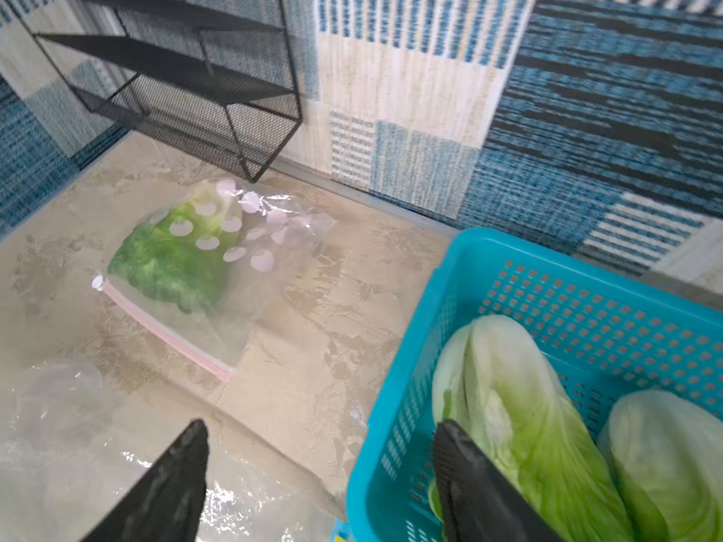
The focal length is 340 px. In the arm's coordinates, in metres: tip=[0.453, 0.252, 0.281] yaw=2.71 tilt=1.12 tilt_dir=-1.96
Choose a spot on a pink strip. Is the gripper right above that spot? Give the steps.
Pink strip: at (219, 372)
Going straight down, the gripper lands at: (344, 494)
Gap right in the picture ≈ -0.136 m
Gap up in the picture ≈ 0.108 m
Picture right, in the arm's axes = (cos(yaw), sin(yaw)) = (cos(2.71), sin(2.71)) = (-0.908, 0.418)
Picture up, in the arm's axes = (-sin(yaw), cos(yaw)) = (-0.418, -0.908)
Move = gap right · picture right + gap up · picture up = -0.136 · (-0.908, 0.418) + 0.108 · (-0.418, -0.908) = (0.078, -0.155) m
Target = tip + move = (0.453, 0.252) + (0.078, -0.155) = (0.531, 0.097) m
Distance to move = √(0.078² + (-0.155)²) = 0.174 m
Lined up (within 0.02 m)? 0.174 ≥ 0.02, so no
